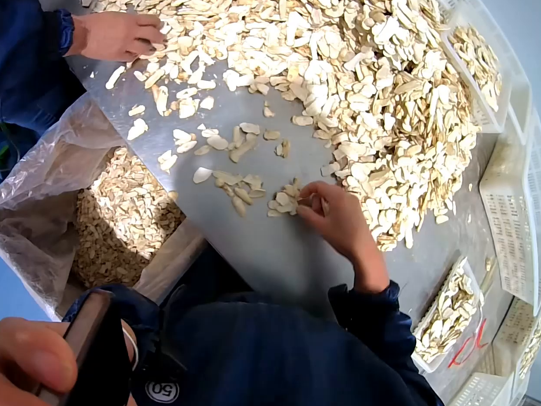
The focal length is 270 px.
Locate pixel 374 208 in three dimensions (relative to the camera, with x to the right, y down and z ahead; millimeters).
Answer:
(180, 9, 436)

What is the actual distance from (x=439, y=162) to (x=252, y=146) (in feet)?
1.164

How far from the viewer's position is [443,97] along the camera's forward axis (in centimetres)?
34.7

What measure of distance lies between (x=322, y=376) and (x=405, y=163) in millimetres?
346

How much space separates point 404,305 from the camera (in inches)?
19.99

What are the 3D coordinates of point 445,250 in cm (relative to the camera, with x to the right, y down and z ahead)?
(43.8, 11.5, 54.8)

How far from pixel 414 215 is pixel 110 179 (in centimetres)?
84.5

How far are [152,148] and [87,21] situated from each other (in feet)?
0.747

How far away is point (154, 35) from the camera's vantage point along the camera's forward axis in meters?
0.359

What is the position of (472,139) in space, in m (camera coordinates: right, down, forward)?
(0.427, -0.126, 0.423)

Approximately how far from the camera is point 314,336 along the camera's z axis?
253mm

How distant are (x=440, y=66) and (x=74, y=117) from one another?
2.433 feet

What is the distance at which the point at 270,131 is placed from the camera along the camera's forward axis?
0.431m

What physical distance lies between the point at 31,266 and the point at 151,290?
10.76 inches

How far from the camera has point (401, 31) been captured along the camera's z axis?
0.947 feet

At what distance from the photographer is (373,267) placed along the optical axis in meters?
0.330

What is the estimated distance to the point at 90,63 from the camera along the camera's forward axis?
34.6 cm

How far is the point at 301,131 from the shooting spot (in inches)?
17.50
